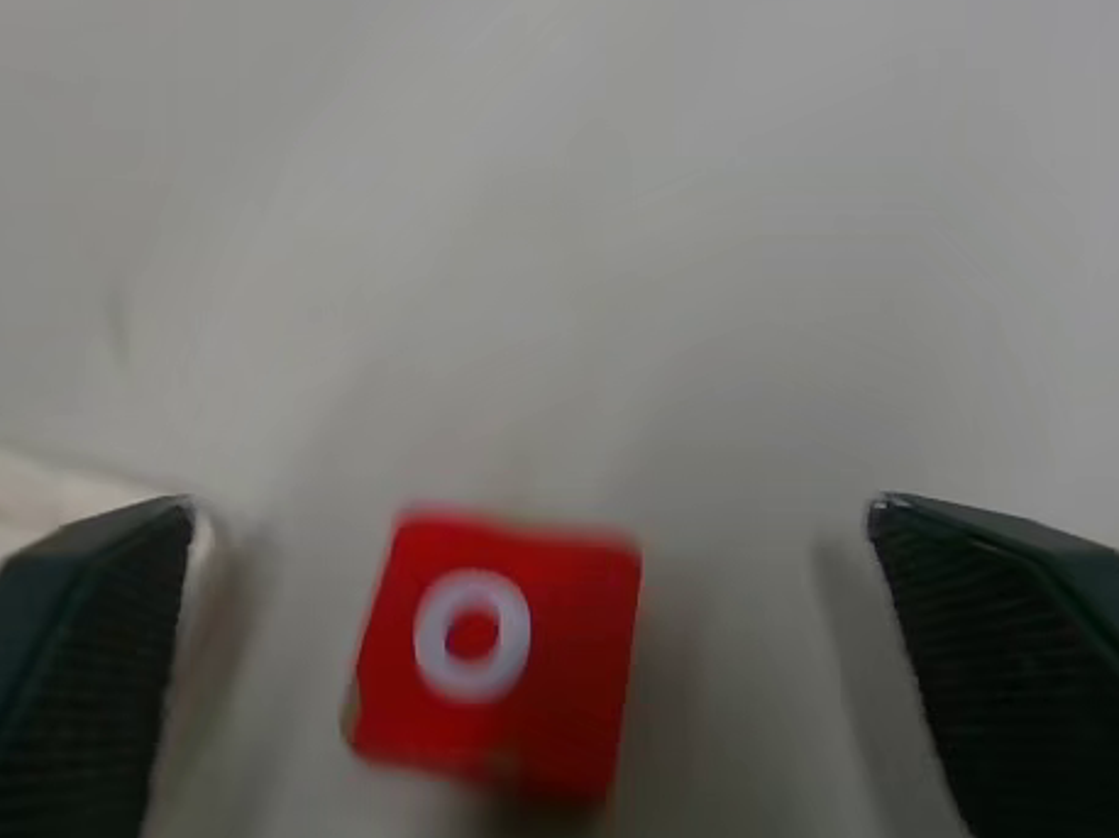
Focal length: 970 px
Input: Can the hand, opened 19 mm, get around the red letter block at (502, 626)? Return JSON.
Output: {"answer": false}
